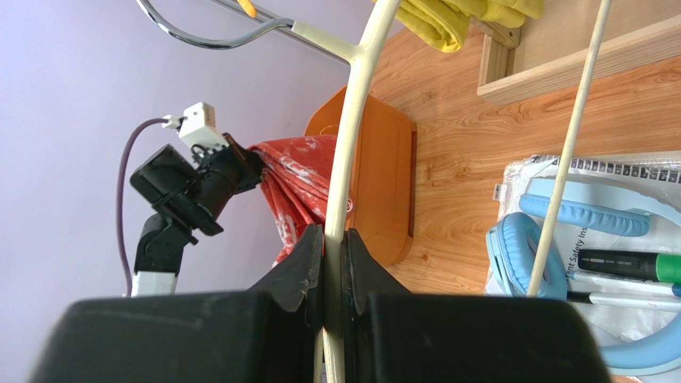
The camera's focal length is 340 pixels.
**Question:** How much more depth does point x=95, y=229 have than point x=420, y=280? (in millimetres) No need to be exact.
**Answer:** About 106 millimetres

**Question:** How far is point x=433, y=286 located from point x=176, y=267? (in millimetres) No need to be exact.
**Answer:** About 426 millimetres

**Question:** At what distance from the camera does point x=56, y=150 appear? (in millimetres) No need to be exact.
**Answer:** About 724 millimetres

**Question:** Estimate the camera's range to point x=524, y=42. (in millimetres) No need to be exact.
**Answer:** About 555 millimetres

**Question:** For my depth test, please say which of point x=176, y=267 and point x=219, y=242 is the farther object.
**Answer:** Point x=219, y=242

